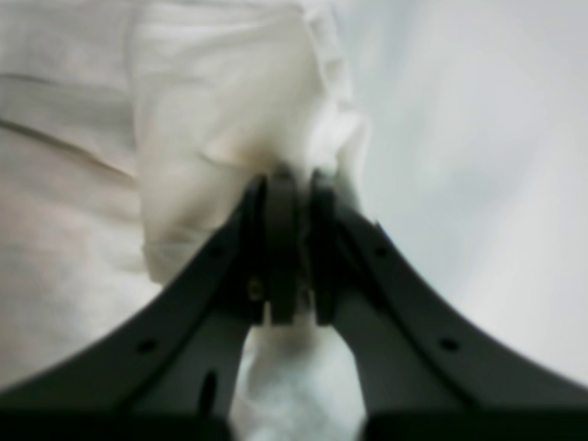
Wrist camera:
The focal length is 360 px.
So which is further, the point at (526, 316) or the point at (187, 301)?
the point at (526, 316)

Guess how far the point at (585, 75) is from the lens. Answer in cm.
22.8cm

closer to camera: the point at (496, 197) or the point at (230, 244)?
the point at (230, 244)

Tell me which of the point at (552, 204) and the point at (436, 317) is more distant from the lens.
the point at (552, 204)

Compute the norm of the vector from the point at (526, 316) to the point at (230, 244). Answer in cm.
22.6cm

